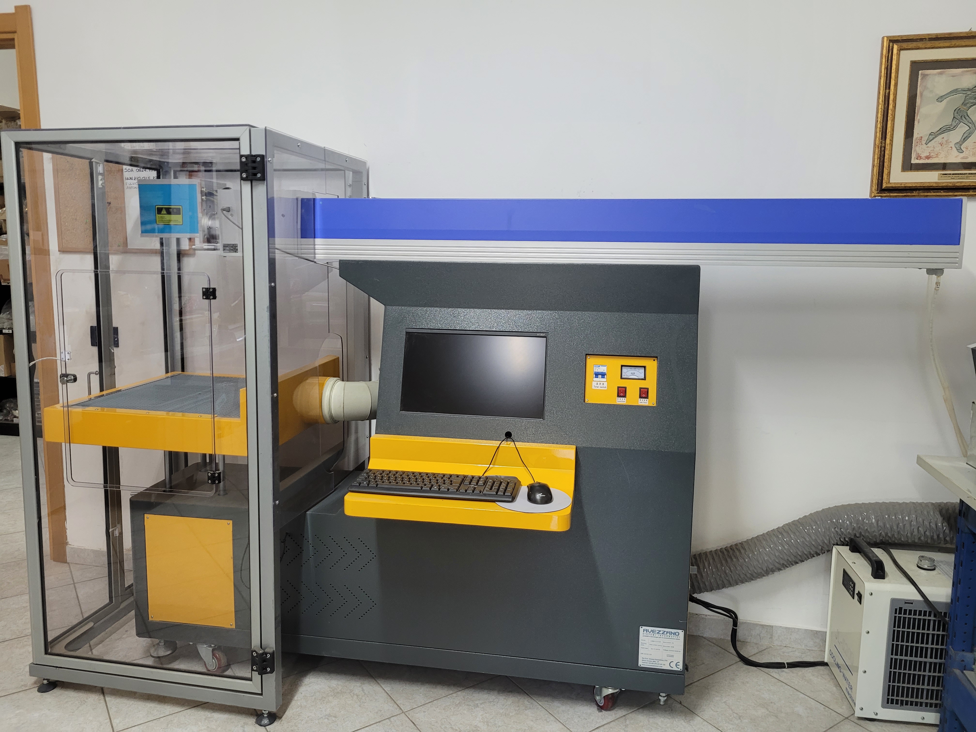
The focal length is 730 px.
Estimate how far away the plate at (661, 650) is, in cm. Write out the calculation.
Endpoints: (638, 648), (683, 648)
Actual size ≈ 12.6 cm
Size in pixels = 683 − 638 = 45 px
Distance = focal length × actual size ÷ size in pixels = 730 × 12.6 ÷ 45 = 204.4 cm
